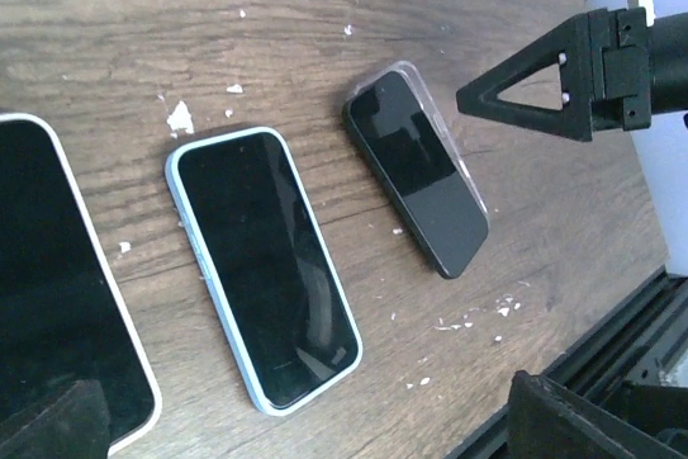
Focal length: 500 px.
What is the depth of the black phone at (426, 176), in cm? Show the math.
True size ≈ 15.0 cm
Edges: (369, 83), (474, 254)
Apparent size = √((474 - 369)² + (254 - 83)²) = 201 px
Depth = focal length · true size / apparent size = 500 · 15.0 / 201 = 37.3 cm
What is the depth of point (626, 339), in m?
0.521
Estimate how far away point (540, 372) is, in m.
0.422
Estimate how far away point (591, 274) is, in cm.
50.8
